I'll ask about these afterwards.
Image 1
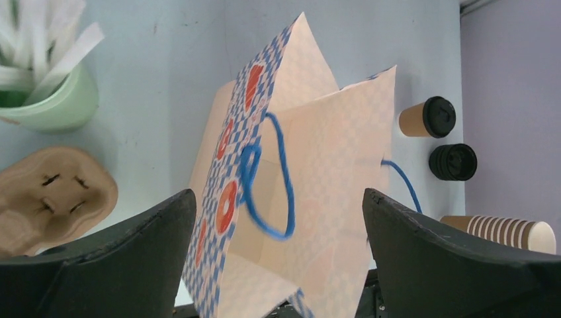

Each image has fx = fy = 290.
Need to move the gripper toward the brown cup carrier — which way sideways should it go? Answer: Left.
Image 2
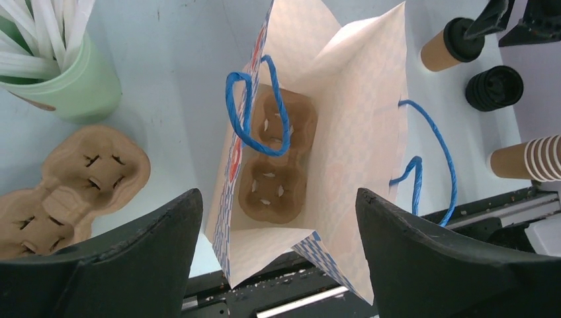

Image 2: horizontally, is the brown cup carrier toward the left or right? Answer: Left.
